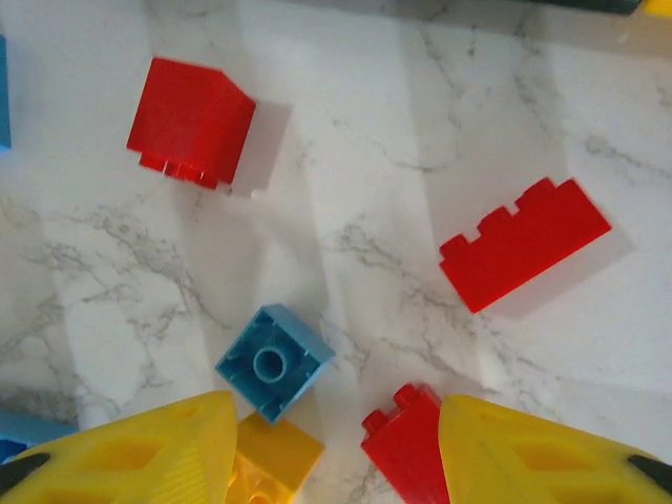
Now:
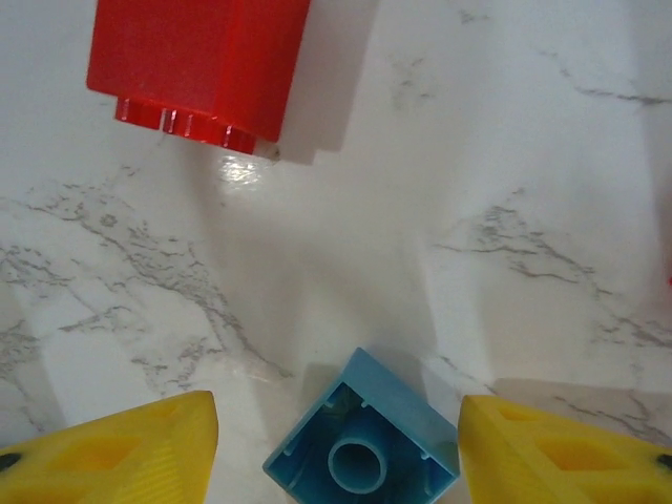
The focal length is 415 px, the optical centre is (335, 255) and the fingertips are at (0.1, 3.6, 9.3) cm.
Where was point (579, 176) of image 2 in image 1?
[393, 209]
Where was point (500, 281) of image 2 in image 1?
[351, 268]
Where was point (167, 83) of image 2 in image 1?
[170, 146]
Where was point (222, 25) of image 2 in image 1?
[205, 116]
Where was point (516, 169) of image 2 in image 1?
[360, 204]
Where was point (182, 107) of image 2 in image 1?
[177, 160]
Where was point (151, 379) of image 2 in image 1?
[139, 333]
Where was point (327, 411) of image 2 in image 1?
[254, 330]
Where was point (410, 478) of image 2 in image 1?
[300, 375]
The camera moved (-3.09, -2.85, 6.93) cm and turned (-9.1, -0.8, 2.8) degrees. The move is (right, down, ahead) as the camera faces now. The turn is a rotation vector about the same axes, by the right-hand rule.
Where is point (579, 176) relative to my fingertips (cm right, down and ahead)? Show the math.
Match in image 1: (393, 209)
Lens distortion: small
Corrected for the turn = (393, 209) rotated by (9.1, 0.8, -2.8) degrees = (397, 137)
Disparity in x = 397 - 579 = -182 px
Pixels from centre = 397 - 335 = 62 px
Depth = (focal length · move right - pixels from centre · move ahead) / disparity = (415 · (-3.09) - 62 · 6.93) / (-182) = (-1282.35 - 429.66) / (-182) = -1712.01 / (-182) = 9.4 cm
Right of the camera = (x - centre x) · depth / focal length = (579 - 335) · 9.4 / 415 = 5.5 cm
Down from the camera = (y - centre y) · depth / focal length = (176 - 255) · 9.4 / 415 = -1.8 cm
From the fingertips = (right, down, depth) - fingertips = (5.5, -1.8, 9.4) - (0.1, 3.6, 9.3) = (5.4, -5.4, 0.1) cm
Would the fingertips close on that exact spot? no
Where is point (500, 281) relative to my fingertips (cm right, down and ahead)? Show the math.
Match in image 1: (351, 268)
Lens distortion: small
Corrected for the turn = (351, 268) rotated by (9.1, 0.8, -2.8) degrees = (356, 201)
Disparity in x = 356 - 500 = -144 px
Pixels from centre = 356 - 335 = 21 px
Depth = (focal length · move right - pixels from centre · move ahead) / disparity = (415 · (-3.09) - 21 · 6.93) / (-144) = (-1282.35 - 145.53) / (-144) = -1427.88 / (-144) = 9.9 cm
Right of the camera = (x - centre x) · depth / focal length = (500 - 335) · 9.9 / 415 = 3.9 cm
Down from the camera = (y - centre y) · depth / focal length = (281 - 255) · 9.9 / 415 = 0.6 cm
From the fingertips = (right, down, depth) - fingertips = (3.9, 0.6, 9.9) - (0.1, 3.6, 9.3) = (3.8, -3.0, 0.6) cm
Would the fingertips close on that exact spot? no
